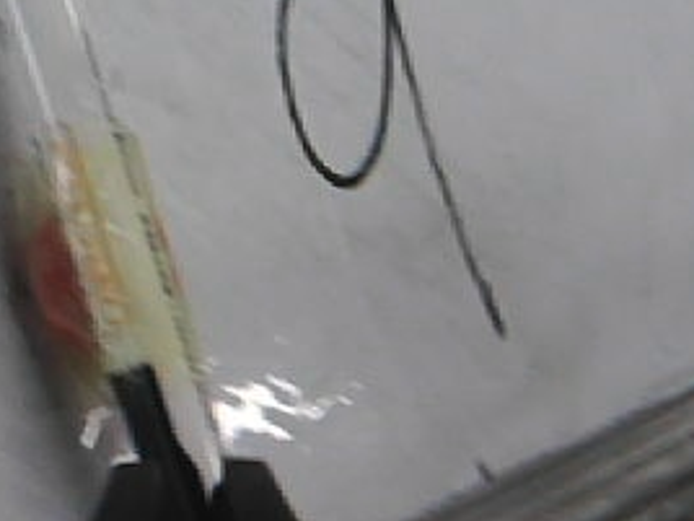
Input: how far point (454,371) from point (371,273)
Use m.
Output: ~0.029 metres.
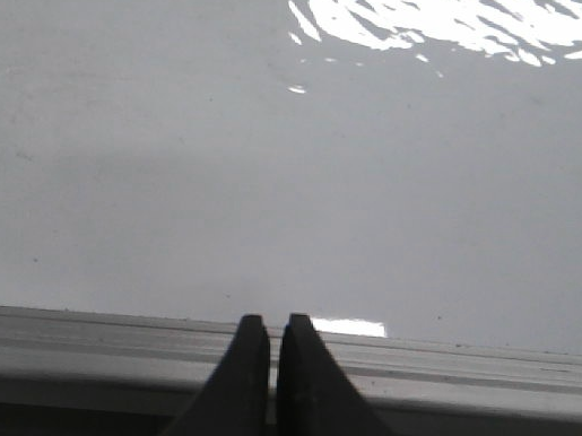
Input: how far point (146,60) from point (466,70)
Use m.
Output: ~0.104 metres.
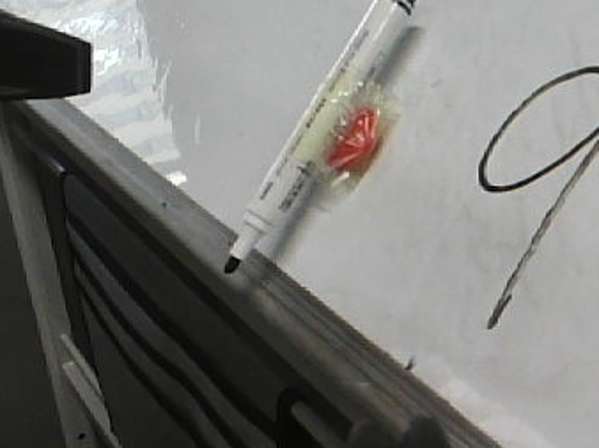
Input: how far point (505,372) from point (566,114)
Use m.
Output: ~0.094 metres.
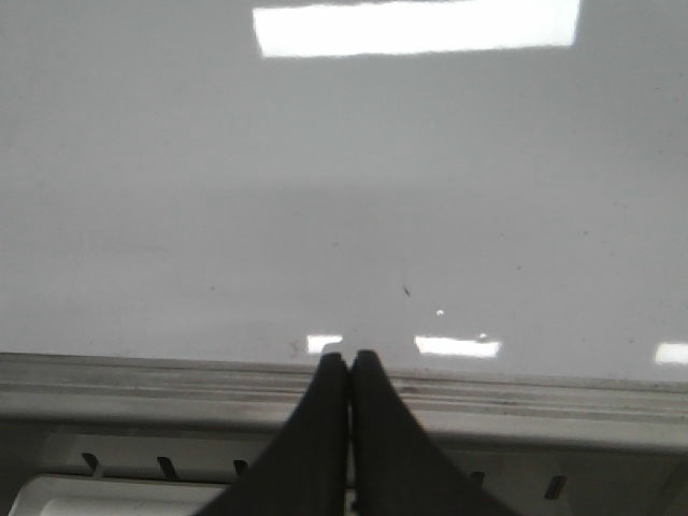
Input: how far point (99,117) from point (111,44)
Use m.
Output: ~0.027 metres.
